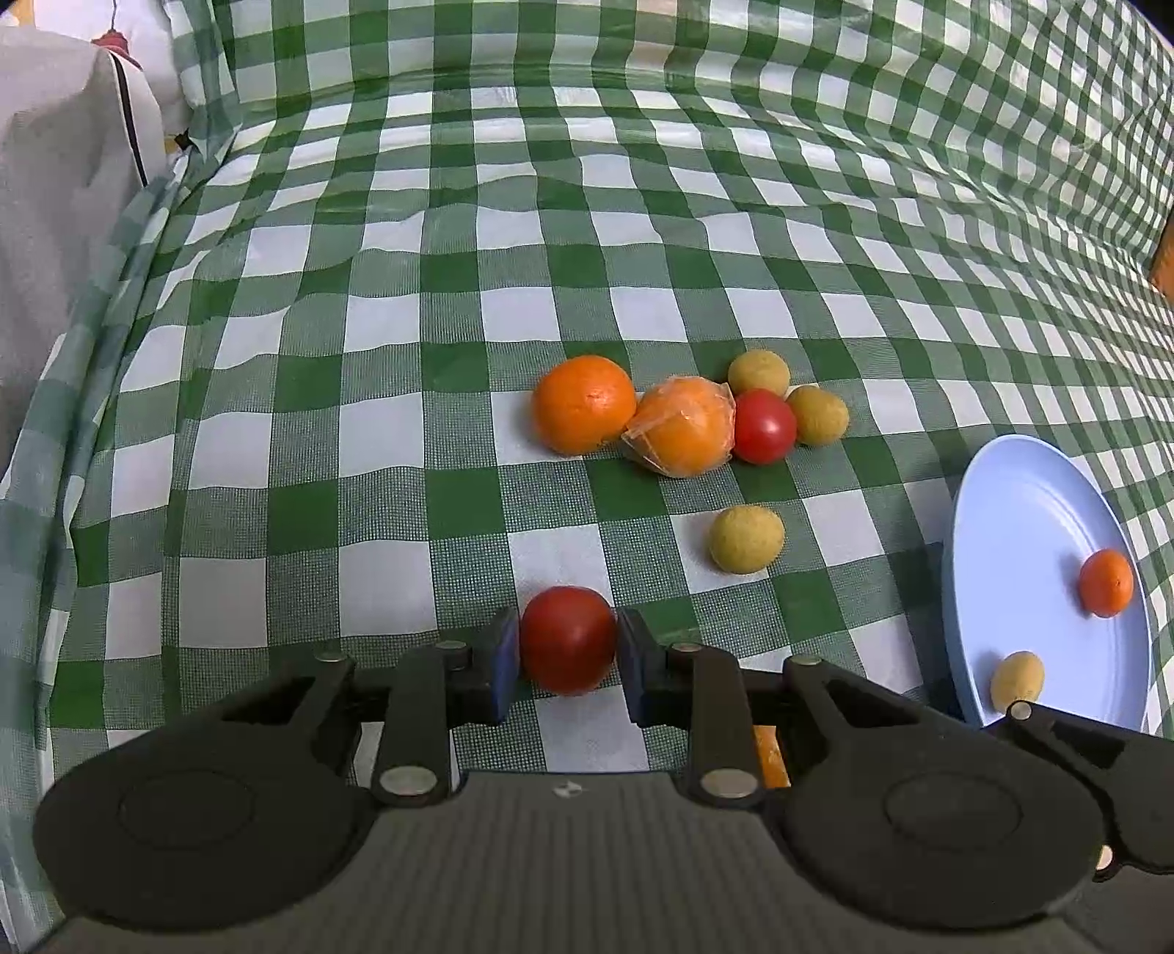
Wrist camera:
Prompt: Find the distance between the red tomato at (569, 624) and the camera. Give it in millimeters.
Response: 143

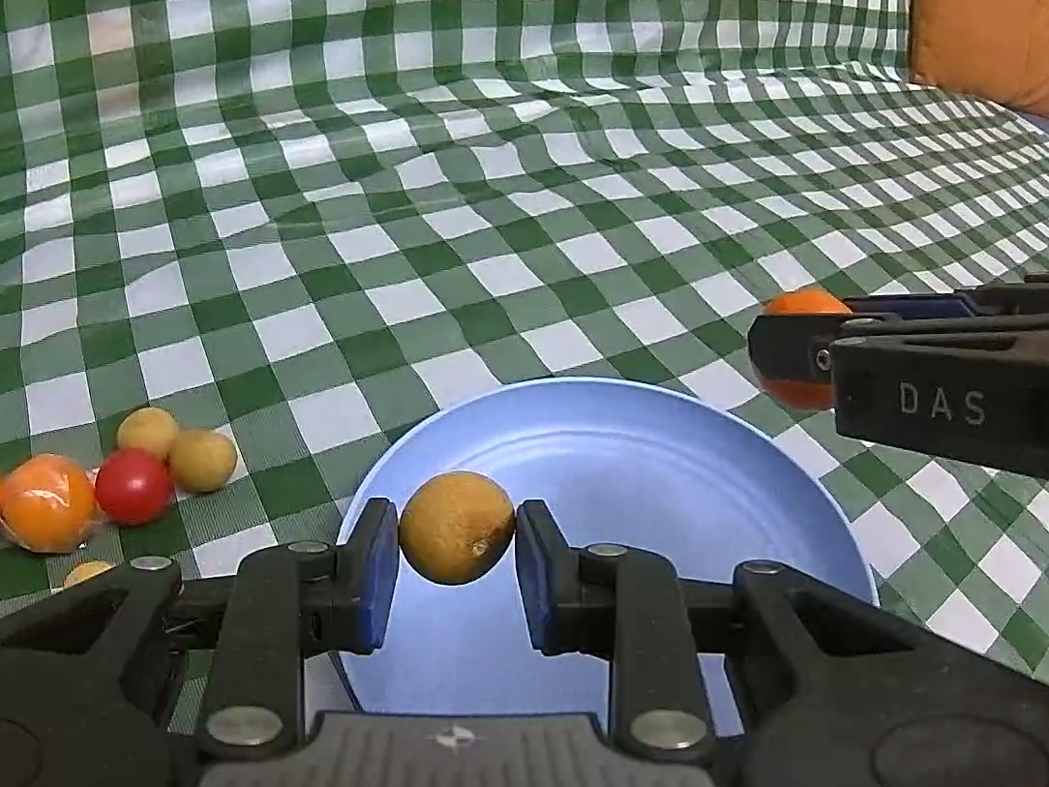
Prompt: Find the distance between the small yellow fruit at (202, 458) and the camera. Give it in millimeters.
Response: 272

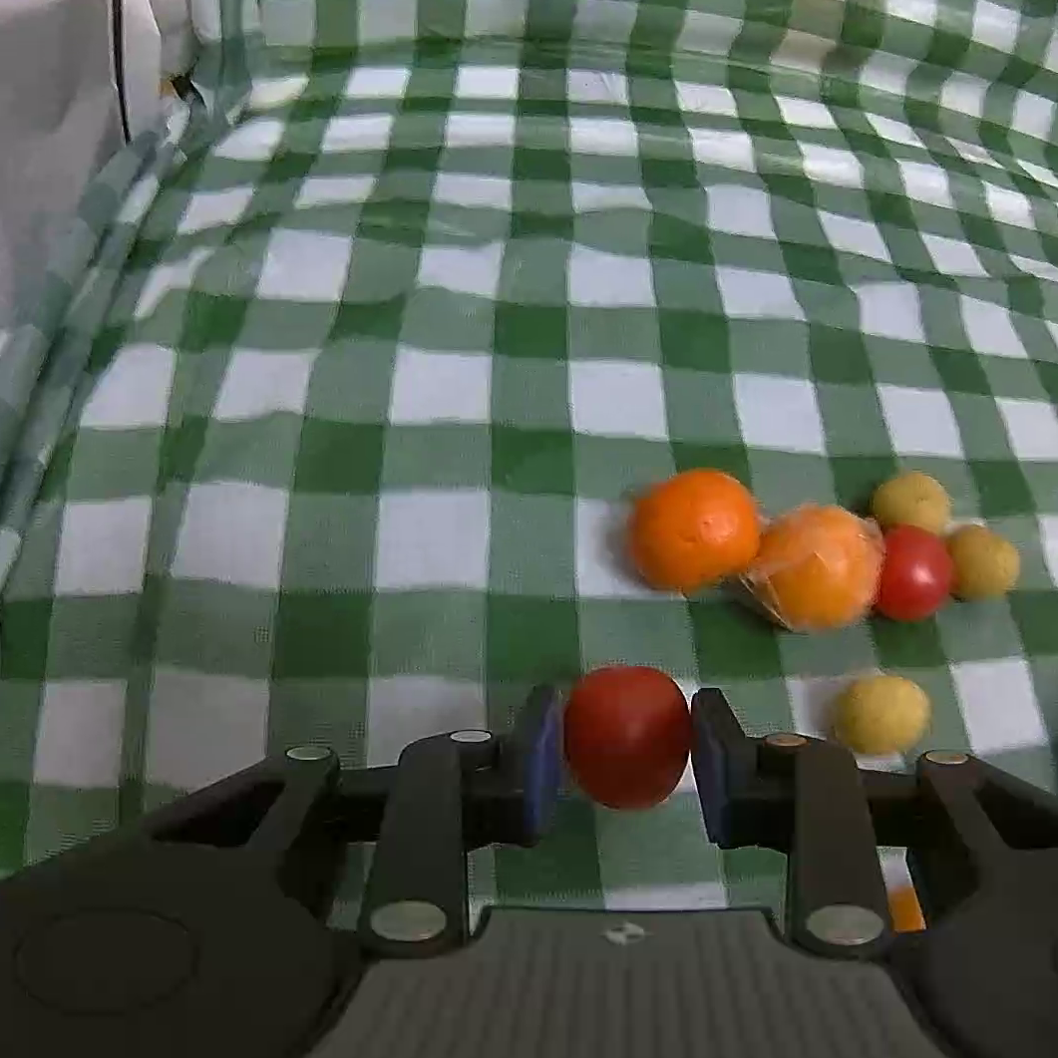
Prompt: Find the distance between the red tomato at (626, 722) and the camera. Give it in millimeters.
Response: 142

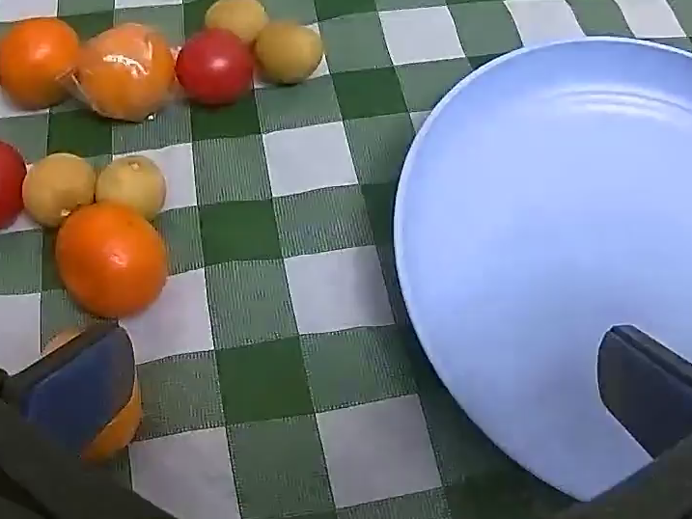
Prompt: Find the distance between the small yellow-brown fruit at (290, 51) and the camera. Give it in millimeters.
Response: 291

